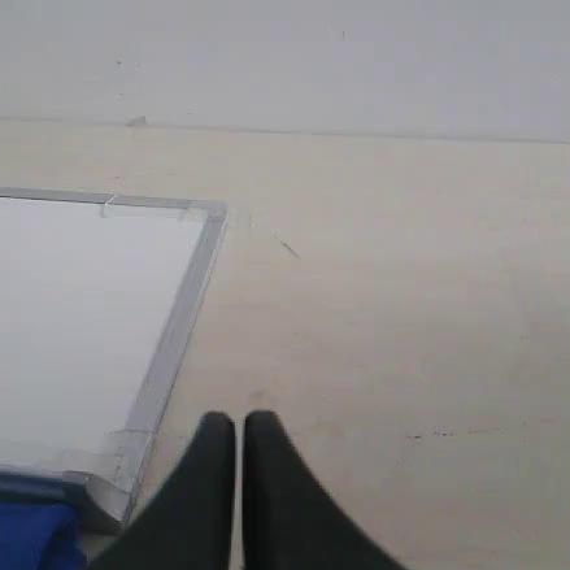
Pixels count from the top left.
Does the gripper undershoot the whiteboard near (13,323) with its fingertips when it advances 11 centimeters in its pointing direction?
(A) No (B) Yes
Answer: B
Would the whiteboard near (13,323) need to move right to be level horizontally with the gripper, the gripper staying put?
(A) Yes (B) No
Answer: A
